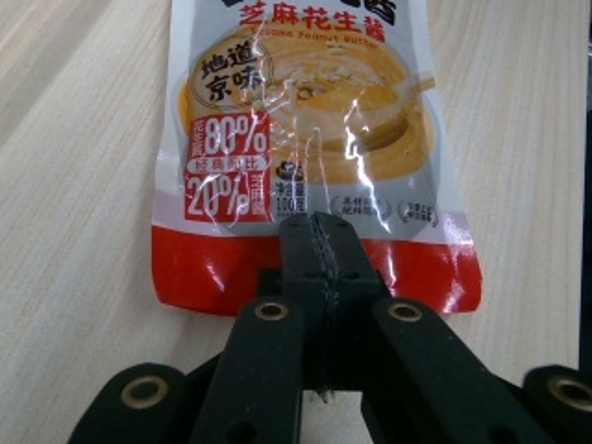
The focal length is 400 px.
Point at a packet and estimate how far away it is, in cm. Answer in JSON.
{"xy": [302, 132], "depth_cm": 10.9}
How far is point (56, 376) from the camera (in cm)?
9.5
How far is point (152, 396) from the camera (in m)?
0.06
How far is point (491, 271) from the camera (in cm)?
12.4
